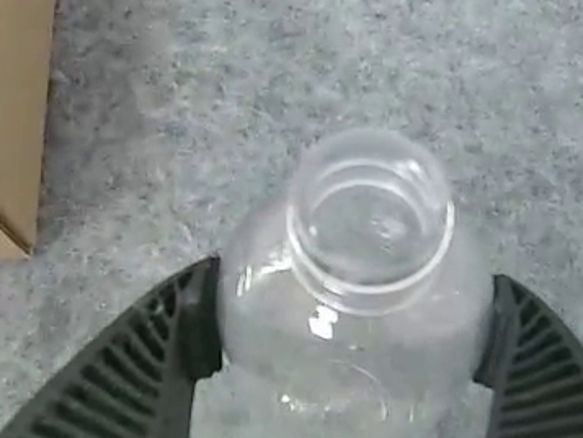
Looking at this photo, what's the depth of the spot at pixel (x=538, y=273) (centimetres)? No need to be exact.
19 cm
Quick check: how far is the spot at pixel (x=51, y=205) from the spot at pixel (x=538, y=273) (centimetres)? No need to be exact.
12 cm
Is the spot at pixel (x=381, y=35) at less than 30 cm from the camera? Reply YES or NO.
YES
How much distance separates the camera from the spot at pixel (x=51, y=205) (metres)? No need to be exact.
0.19 m
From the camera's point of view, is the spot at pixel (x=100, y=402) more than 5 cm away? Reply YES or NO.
YES
